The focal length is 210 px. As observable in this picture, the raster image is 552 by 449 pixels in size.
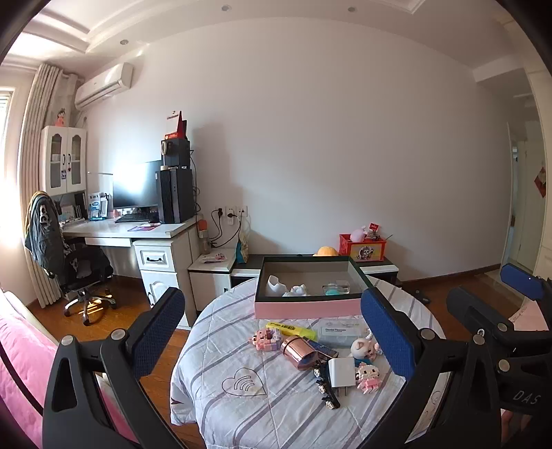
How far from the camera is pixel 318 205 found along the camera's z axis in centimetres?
162.3

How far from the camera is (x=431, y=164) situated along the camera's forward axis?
1.504 metres

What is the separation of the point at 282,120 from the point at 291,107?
131 mm

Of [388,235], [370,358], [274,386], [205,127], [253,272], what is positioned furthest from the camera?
[388,235]

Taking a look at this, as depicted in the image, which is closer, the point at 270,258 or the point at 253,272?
the point at 270,258

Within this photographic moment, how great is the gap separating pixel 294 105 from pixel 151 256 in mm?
1503

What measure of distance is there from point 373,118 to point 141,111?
2071 mm

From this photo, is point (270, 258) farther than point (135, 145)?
No

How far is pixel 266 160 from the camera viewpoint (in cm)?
156.7

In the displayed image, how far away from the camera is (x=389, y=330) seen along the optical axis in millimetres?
73

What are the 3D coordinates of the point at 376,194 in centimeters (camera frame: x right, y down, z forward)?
(86.9, -26.9, 158.9)

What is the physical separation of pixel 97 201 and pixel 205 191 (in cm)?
125.9

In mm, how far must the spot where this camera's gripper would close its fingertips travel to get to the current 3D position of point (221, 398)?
257

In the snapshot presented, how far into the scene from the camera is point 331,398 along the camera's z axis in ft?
0.726

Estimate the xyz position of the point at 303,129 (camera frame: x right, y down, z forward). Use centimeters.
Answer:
(25.4, -75.9, 150.9)

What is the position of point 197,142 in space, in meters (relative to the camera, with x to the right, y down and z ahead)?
(-0.594, -0.682, 1.547)

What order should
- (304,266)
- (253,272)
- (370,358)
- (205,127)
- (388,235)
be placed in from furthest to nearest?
(388,235) → (205,127) → (253,272) → (304,266) → (370,358)

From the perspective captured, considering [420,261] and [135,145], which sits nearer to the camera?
[135,145]

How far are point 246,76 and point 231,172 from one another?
842 mm

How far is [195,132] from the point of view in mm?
1531

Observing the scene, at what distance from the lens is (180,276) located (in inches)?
49.13

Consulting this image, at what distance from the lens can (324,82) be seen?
141.6 cm

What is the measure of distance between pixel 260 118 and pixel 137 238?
124.1 centimetres

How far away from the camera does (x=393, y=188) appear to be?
1.570 meters

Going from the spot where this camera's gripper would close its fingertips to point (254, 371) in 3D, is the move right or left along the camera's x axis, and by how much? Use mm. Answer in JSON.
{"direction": "left", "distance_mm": 28}

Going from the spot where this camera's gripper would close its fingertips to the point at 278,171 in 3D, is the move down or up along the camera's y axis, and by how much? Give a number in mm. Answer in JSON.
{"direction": "up", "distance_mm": 461}

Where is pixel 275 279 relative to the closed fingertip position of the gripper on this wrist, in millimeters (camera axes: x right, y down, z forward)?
(11, 99, 399)
